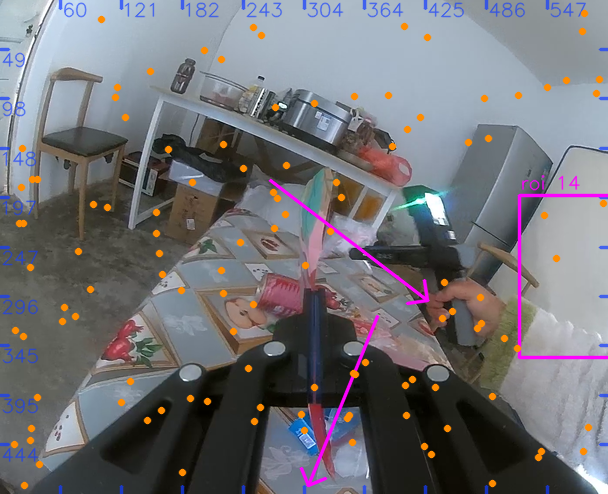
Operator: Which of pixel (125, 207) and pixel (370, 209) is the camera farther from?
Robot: Pixel (370, 209).
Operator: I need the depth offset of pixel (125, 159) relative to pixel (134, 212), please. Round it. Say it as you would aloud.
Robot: Twenty-eight centimetres.
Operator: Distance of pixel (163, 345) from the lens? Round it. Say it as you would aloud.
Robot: Twenty-eight centimetres.
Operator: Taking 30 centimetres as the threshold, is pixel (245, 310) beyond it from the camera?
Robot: Yes.
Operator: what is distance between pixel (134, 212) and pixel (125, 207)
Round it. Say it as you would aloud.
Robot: Twenty-five centimetres.
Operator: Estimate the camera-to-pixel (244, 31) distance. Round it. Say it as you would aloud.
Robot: One hundred eighty-two centimetres.
